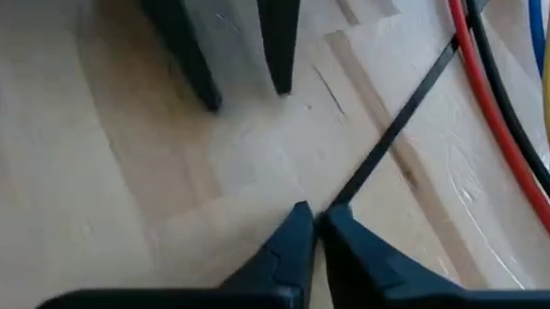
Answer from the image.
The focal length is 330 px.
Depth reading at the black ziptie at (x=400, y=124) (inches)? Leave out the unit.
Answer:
4.6
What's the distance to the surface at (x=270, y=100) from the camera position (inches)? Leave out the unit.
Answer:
4.3
